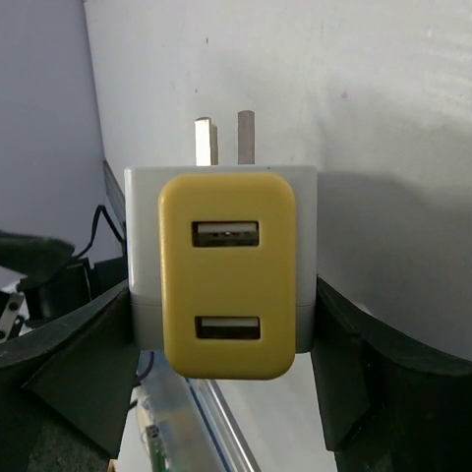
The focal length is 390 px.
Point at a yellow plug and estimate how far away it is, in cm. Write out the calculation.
Pixel: (226, 223)
Edge pixels: (227, 173), (227, 378)
Size in the image = 378 - 173 = 205 px
True size ≈ 5.6 cm
Distance = focal length * true size / size in the image = 390 * 5.6 / 205 = 10.7 cm
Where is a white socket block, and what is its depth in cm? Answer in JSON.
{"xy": [146, 182], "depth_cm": 11.4}
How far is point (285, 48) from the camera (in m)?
0.156
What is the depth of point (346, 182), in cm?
14.0
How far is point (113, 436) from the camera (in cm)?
11.0
